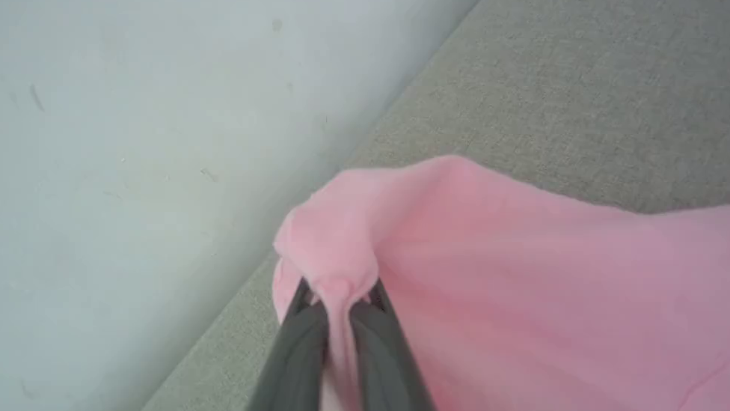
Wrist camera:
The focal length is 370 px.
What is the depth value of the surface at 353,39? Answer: Around 35.7 cm.
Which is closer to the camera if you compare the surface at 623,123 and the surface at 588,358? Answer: The surface at 588,358.
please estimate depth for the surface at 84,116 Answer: Around 23.2 cm.
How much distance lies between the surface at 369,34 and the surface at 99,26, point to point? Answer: Around 23.5 cm.
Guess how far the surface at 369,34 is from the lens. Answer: Around 36.8 cm.
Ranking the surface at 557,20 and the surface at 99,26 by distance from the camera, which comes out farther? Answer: The surface at 557,20.
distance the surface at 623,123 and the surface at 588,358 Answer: Around 13.9 cm.
